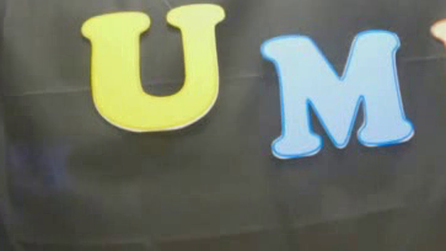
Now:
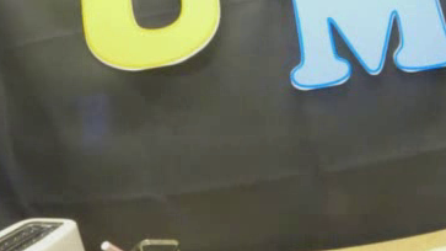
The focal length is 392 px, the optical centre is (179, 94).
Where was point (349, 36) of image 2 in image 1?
[323, 115]
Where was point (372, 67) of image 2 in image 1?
[340, 141]
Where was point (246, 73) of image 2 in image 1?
[234, 140]
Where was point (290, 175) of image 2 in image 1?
[264, 228]
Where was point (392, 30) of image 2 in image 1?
[358, 111]
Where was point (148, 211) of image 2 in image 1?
out of view
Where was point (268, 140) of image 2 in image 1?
[247, 198]
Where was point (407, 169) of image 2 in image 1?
[362, 225]
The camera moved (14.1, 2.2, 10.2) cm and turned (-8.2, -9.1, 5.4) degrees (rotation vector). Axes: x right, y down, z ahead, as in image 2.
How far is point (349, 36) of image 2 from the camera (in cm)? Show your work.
Match in image 1: (323, 115)
Lens distortion: too large to triangulate
Estimated depth ≈ 74.5 cm
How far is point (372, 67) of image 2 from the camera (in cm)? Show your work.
Match in image 1: (340, 141)
Lens distortion: too large to triangulate
Estimated depth ≈ 73.7 cm
